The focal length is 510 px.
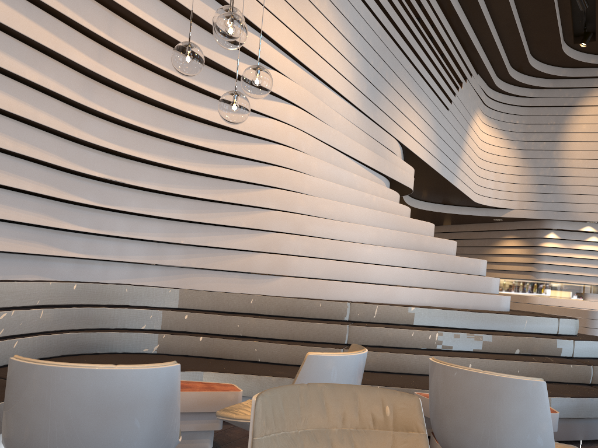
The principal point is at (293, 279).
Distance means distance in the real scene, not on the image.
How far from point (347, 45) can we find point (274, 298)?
2.64 metres

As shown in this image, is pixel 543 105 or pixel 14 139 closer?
pixel 14 139

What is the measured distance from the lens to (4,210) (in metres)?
2.89

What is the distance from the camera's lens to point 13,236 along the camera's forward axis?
10.0 ft

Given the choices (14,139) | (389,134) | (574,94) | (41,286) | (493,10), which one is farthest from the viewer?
(574,94)

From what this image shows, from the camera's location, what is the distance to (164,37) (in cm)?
327

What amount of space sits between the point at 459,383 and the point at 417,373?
6.28 feet

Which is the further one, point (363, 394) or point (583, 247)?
point (583, 247)

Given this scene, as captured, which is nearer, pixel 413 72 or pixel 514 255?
pixel 413 72

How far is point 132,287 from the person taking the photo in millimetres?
4008

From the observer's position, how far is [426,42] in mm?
7217

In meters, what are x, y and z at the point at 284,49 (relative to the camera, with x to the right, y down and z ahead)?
(-0.07, -1.84, 4.13)

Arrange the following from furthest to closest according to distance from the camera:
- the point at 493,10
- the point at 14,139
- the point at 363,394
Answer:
the point at 493,10 > the point at 14,139 > the point at 363,394

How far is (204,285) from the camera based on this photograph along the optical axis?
13.8 ft

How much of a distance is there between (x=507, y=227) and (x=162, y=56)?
10071 mm

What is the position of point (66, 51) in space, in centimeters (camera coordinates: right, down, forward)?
(-123, -124, 278)

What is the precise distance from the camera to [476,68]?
9601 millimetres

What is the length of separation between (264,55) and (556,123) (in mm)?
8952

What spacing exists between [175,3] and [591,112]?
10069mm

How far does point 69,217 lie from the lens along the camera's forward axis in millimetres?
3399

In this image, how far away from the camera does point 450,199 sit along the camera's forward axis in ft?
34.0

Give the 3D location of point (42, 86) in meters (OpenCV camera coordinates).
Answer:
(-1.34, -1.04, 2.75)

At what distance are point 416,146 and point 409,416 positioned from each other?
6035 millimetres
